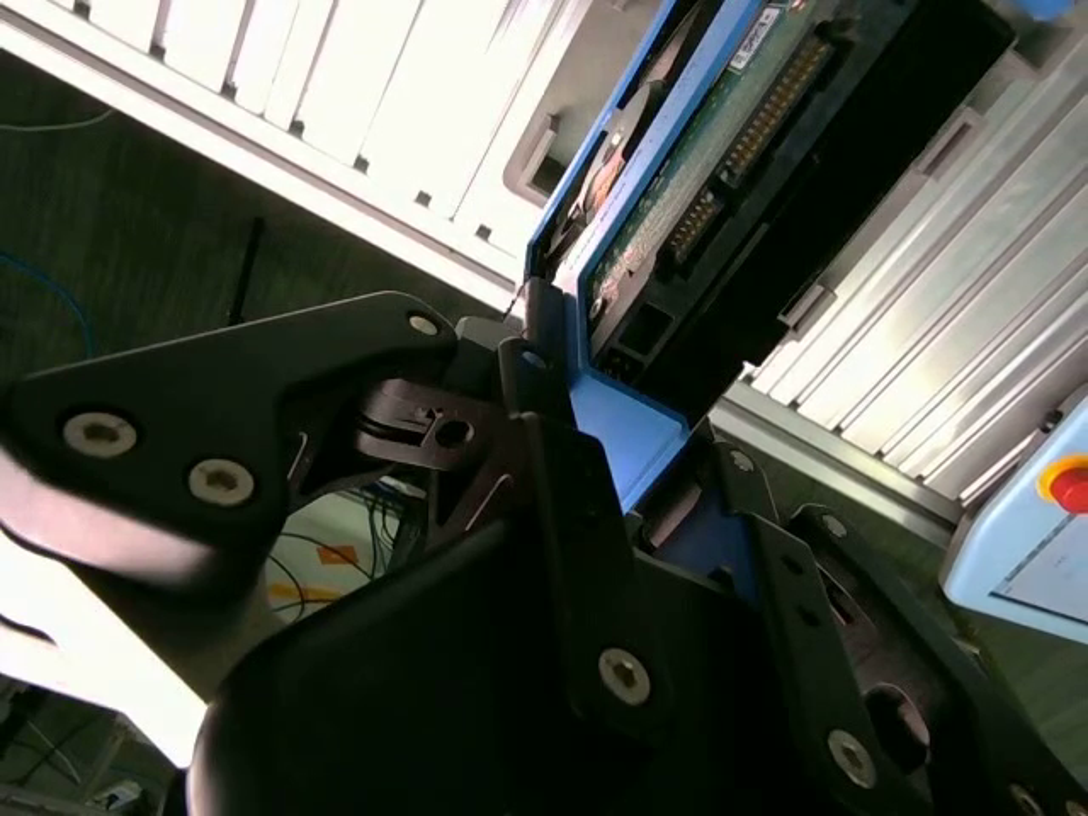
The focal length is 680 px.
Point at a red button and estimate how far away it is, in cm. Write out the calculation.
Pixel: (1071, 485)
Edges: (1069, 470), (1069, 512)
Size in pixels = 512 − 470 = 42 px
True size ≈ 2.8 cm
Distance from the camera = focal length × true size / size in pixels = 680 × 2.8 / 42 = 45.3 cm
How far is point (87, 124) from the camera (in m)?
1.159
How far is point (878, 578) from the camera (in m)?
0.108
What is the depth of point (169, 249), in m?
1.273
